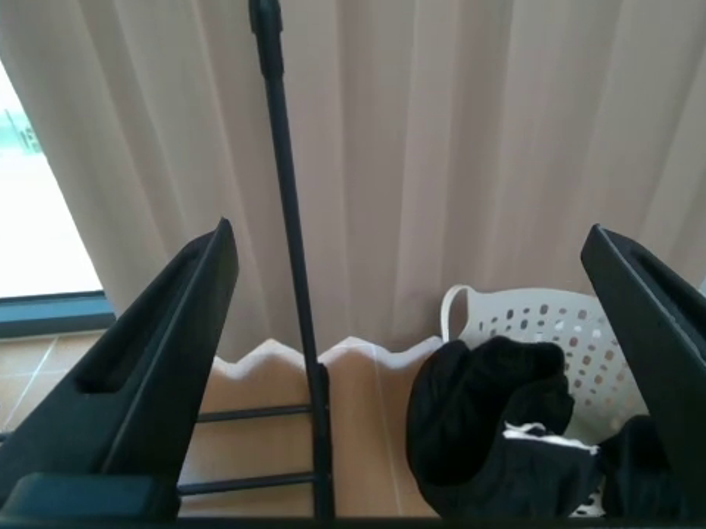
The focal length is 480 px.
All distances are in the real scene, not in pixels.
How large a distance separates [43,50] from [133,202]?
0.945 ft

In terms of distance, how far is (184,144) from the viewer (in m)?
0.887

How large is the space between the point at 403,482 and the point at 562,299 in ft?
1.560

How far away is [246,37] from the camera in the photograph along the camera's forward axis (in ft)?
2.615

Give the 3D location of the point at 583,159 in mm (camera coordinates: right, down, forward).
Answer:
(472, -215, 955)

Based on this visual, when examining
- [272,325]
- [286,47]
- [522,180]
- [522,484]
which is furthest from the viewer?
[272,325]

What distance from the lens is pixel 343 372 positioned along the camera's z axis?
3.913 ft

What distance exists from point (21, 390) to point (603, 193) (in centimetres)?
140.7

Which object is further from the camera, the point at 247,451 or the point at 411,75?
the point at 247,451

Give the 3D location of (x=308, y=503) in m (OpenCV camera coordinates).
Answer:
(-0.083, 0.453, 0.911)

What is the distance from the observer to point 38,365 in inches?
48.37

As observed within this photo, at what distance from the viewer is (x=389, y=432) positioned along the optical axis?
1.041 metres

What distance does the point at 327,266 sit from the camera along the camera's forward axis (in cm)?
107.8

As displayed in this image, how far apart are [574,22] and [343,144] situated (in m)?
0.461

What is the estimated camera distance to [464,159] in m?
0.943

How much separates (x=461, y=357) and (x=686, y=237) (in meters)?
0.773

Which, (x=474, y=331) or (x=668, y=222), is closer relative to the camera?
(x=474, y=331)

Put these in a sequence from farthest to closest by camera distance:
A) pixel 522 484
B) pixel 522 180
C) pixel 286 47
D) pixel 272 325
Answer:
pixel 272 325, pixel 522 180, pixel 286 47, pixel 522 484

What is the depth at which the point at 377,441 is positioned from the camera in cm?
102.0

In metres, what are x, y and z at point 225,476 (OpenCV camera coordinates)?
(-0.251, 0.423, 0.965)

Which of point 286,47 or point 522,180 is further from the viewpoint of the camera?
point 522,180

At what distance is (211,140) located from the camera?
91.4 centimetres

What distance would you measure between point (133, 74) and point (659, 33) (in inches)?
36.18
